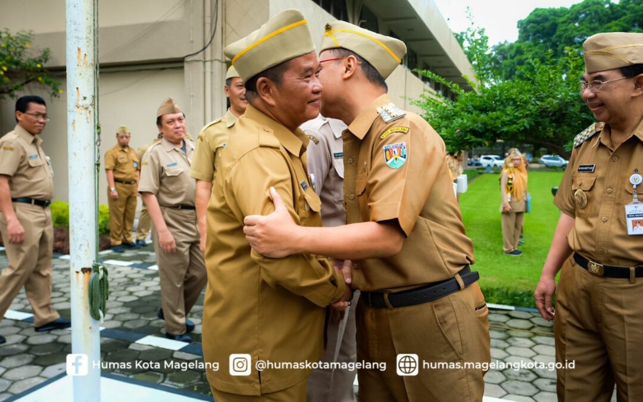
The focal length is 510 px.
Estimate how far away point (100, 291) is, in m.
2.432
